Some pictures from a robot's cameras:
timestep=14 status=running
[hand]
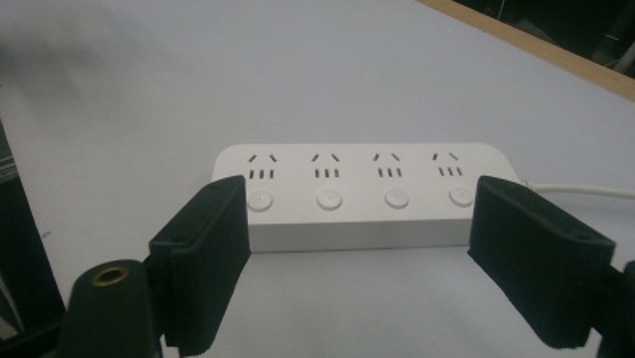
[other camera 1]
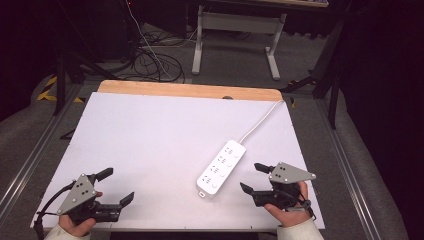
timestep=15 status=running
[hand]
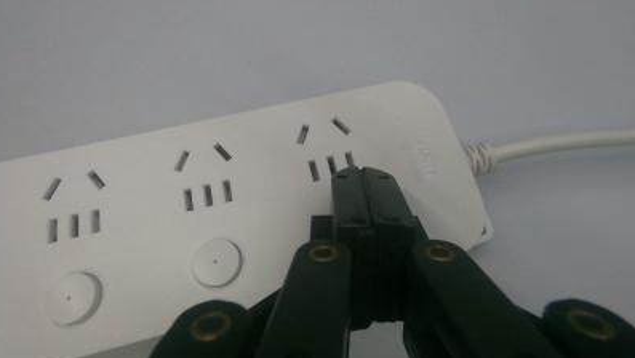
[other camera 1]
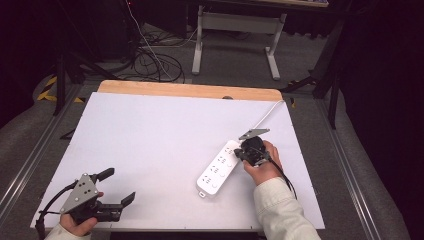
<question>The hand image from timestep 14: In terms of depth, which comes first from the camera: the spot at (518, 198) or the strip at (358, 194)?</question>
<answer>The spot at (518, 198).</answer>
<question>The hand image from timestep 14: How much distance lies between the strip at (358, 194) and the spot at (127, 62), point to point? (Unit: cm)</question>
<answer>About 28.8 centimetres.</answer>
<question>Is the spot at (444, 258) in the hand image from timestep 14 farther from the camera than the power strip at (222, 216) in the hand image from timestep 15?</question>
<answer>Yep.</answer>
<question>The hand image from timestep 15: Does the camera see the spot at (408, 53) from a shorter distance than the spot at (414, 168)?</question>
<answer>Nope.</answer>
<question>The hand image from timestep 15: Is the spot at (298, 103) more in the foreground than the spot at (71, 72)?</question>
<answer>Yep.</answer>
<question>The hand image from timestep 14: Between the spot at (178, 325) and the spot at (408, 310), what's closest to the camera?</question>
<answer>The spot at (178, 325).</answer>
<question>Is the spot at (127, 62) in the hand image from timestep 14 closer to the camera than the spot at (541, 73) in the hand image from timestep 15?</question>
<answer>Nope.</answer>
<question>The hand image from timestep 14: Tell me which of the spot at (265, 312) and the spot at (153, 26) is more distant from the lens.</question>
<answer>The spot at (153, 26).</answer>
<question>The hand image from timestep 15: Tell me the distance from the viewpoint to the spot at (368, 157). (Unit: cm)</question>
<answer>About 11.6 centimetres.</answer>
